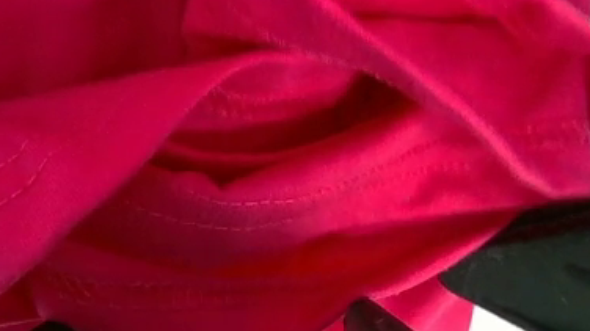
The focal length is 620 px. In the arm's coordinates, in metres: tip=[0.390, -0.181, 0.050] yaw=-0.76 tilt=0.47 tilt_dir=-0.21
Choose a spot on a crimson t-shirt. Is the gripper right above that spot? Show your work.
Crimson t-shirt: at (262, 218)
Spot straight below the gripper: (226, 309)
Gap right in the image ≈ 0.008 m
Gap up in the image ≈ 0.028 m
Image right, in the arm's axes = (cos(yaw), sin(yaw)) = (cos(-0.76), sin(-0.76)) = (0.725, -0.689)
Image up, in the arm's axes = (-sin(yaw), cos(yaw)) = (0.689, 0.725)
Move = gap right · image right + gap up · image up = 0.008 · (0.725, -0.689) + 0.028 · (0.689, 0.725) = (0.025, 0.015) m
New position = tip + move = (0.390, -0.181) + (0.025, 0.015) = (0.415, -0.166) m
Distance to move = √(0.025² + 0.015²) = 0.029 m
Lined up (within 0.02 m)? 0.029 ≥ 0.02, so no
